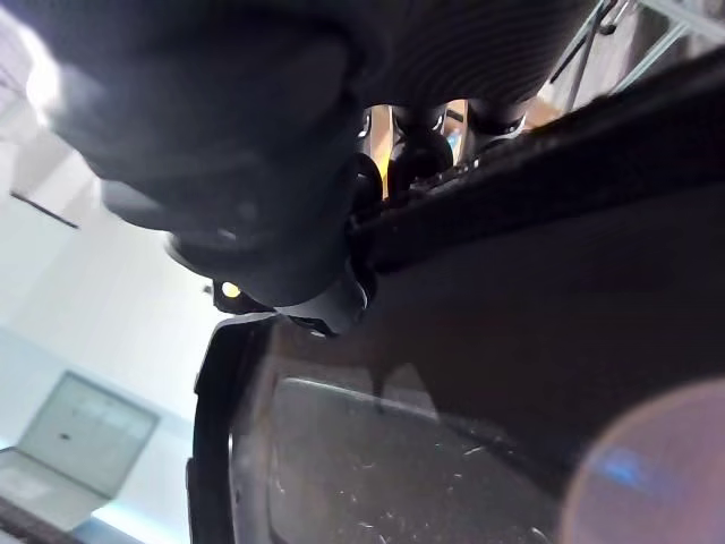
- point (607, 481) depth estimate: 0.093 metres
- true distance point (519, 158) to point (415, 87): 0.029 metres
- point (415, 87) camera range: 0.069 metres
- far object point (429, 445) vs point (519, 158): point (429, 445)
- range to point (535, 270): 0.090 metres
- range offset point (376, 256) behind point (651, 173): 0.027 metres
